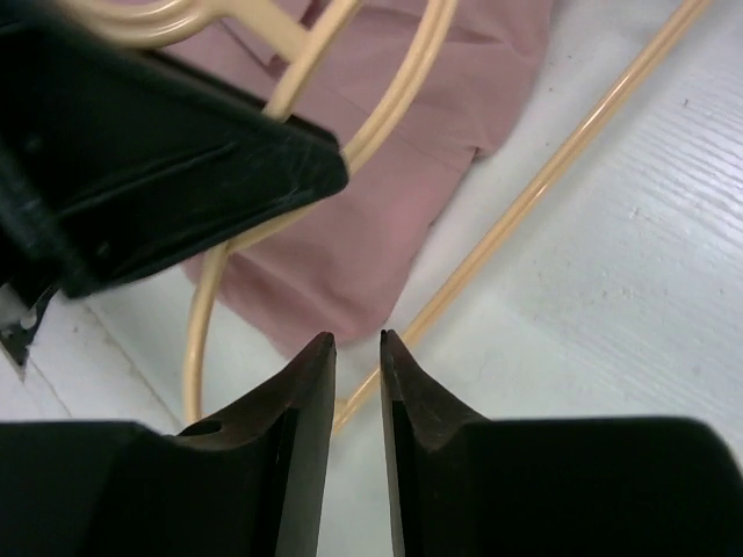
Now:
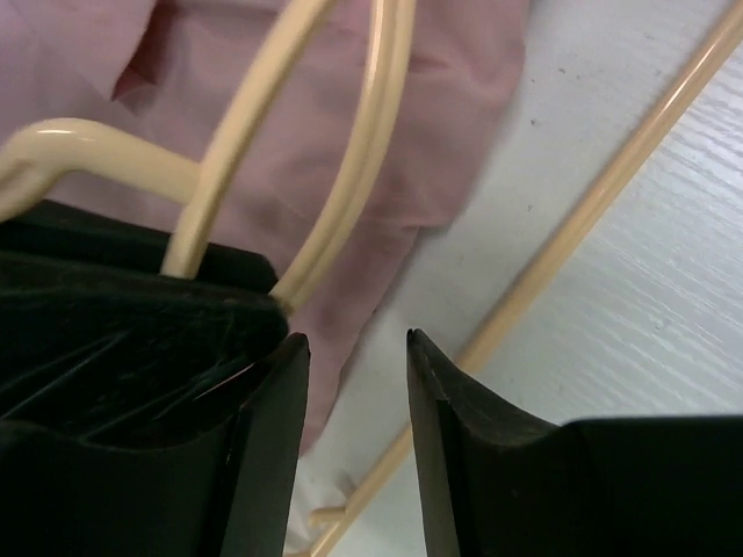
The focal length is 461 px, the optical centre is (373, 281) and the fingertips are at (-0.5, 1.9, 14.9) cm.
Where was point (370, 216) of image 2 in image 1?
[438, 133]
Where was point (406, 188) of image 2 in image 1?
[466, 116]
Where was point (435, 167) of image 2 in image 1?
[488, 105]
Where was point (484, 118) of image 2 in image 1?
[522, 78]
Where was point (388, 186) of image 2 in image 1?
[452, 112]
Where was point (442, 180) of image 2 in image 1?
[491, 116]
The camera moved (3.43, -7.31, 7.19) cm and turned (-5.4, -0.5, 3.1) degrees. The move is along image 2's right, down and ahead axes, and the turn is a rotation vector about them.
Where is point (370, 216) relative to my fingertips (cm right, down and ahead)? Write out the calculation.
Match in image 1: (438, 133)
Lens distortion: small
Corrected for the turn = (438, 133) rotated by (5.4, 0.5, -3.1) degrees = (435, 80)
Disparity in y = 80 - 216 = -136 px
Pixels from centre = 80 - 281 = -201 px
Depth = (focal length × move down - pixels from centre × move ahead) / disparity = (461 × (-7.31) - (-201) × 7.19) / (-136) = (-3369.91 - (-1445.19)) / (-136) = -1924.72 / (-136) = 14.2 cm
Right of the camera = (x - centre x) × depth / focal length = (370 - 373) × 14.2 / 461 = -0.1 cm
Down from the camera = (y - centre y) × depth / focal length = (216 - 281) × 14.2 / 461 = -2.0 cm
Offset = (right, down, depth) - fingertips = (-0.1, -2.0, 14.2) - (-0.5, 1.9, 14.9) = (0.4, -3.9, -0.7) cm
If I closed now, would that point be between the fingertips? no
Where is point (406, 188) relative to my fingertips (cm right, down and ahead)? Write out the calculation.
Match in image 1: (466, 116)
Lens distortion: small
Corrected for the turn = (466, 116) rotated by (5.4, 0.5, -3.1) degrees = (463, 60)
Disparity in y = 60 - 188 = -128 px
Pixels from centre = 60 - 281 = -221 px
Depth = (focal length × move down - pixels from centre × move ahead) / disparity = (461 × (-7.31) - (-221) × 7.19) / (-128) = (-3369.91 - (-1588.99)) / (-128) = -1780.92 / (-128) = 13.9 cm
Right of the camera = (x - centre x) × depth / focal length = (406 - 373) × 13.9 / 461 = 1.0 cm
Down from the camera = (y - centre y) × depth / focal length = (188 - 281) × 13.9 / 461 = -2.8 cm
Offset = (right, down, depth) - fingertips = (1.0, -2.8, 13.9) - (-0.5, 1.9, 14.9) = (1.5, -4.7, -1.0) cm
If I closed now, would that point be between the fingertips? no
